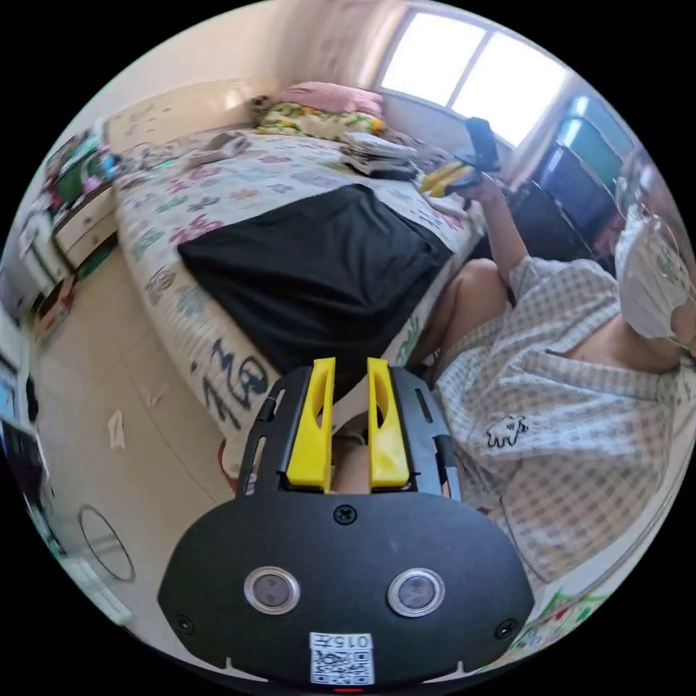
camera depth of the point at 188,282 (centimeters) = 24.1
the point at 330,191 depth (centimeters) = 45.6
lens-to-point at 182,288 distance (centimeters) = 23.7
